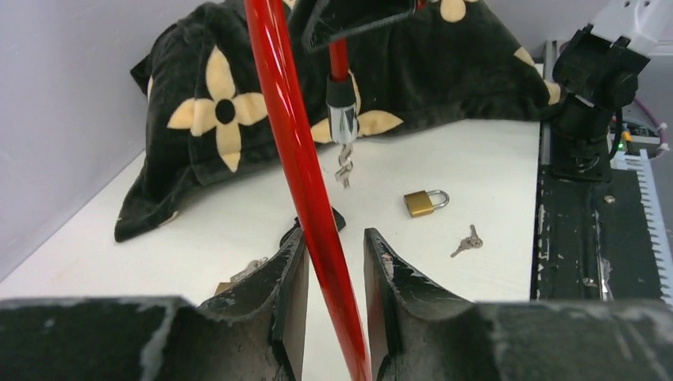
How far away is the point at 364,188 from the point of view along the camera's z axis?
515 millimetres

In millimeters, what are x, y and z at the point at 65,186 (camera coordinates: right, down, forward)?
(-484, -10, 594)

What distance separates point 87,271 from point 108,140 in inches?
10.91

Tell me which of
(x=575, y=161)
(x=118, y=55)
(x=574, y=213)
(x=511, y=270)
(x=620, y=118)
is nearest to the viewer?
(x=511, y=270)

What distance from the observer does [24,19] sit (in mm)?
511

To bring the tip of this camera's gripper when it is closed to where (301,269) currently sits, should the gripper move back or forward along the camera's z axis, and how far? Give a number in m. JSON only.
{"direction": "back", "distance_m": 0.034}

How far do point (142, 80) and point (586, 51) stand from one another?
0.744 m

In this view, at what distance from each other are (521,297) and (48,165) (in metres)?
0.730

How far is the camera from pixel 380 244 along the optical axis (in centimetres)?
12.0

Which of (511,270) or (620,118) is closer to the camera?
(511,270)

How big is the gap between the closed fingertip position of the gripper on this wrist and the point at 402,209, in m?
0.339

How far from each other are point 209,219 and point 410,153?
33.0cm

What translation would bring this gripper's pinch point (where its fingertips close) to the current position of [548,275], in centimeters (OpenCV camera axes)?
(23.2, 7.5, 23.0)

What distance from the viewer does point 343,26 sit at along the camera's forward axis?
0.224 m

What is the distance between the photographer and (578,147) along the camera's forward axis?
483mm

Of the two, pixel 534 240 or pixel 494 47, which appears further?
pixel 494 47

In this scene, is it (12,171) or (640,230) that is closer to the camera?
(640,230)

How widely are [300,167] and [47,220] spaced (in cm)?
67.2

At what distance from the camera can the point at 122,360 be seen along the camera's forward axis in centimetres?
3.1

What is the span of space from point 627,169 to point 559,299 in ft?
0.760

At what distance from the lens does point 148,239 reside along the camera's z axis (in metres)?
0.518

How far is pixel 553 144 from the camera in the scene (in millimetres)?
500

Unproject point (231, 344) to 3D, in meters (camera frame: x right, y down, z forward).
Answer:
(-0.015, 0.021, 0.047)

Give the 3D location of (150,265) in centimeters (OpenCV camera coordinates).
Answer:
(-27.2, 10.5, 48.3)

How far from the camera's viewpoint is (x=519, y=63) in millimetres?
525

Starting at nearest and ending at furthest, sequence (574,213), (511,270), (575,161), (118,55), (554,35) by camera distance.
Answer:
(511,270)
(574,213)
(575,161)
(118,55)
(554,35)

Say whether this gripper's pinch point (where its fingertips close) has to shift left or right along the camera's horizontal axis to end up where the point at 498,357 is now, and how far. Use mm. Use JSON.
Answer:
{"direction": "right", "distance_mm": 17}
